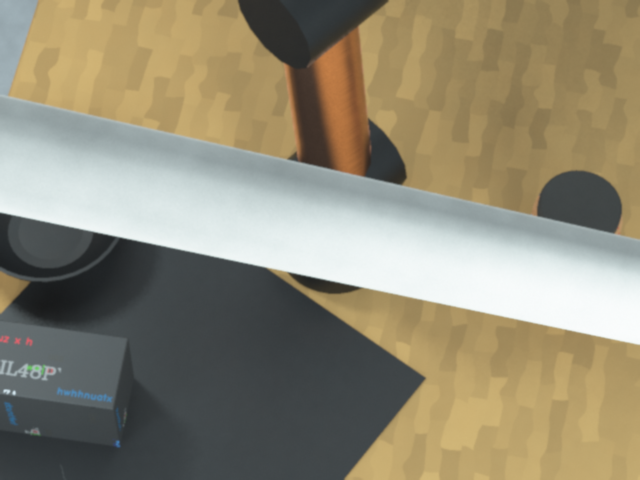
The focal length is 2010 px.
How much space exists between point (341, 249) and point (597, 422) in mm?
790

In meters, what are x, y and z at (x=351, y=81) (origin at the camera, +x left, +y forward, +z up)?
(-0.023, 1.465, 0.115)

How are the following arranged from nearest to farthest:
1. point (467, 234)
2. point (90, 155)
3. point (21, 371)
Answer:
1. point (90, 155)
2. point (467, 234)
3. point (21, 371)

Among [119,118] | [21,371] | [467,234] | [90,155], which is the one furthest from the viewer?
[119,118]

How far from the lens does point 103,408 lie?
1.538 metres

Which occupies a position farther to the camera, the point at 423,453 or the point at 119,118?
the point at 119,118

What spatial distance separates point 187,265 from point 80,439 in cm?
17.8

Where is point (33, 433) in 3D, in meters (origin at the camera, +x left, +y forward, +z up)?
(0.228, 1.603, -0.154)

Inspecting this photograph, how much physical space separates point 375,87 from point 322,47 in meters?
0.382

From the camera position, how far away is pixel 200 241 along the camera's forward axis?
0.861m

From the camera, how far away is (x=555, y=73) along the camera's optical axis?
1.781 m

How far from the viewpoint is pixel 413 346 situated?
165.1cm

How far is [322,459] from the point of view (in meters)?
1.601

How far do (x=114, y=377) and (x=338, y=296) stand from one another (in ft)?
0.723

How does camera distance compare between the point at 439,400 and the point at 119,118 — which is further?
the point at 119,118

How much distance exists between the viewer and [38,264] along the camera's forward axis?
5.491 ft

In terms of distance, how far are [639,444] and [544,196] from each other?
21.4cm

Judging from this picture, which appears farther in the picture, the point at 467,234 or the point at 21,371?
the point at 21,371

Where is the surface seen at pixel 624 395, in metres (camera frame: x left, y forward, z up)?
(-0.247, 1.634, -0.126)

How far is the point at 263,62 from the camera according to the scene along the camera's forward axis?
178.0cm

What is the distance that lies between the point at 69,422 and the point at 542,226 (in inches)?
28.95

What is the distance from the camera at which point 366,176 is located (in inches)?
61.72

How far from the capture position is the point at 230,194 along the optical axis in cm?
85.5
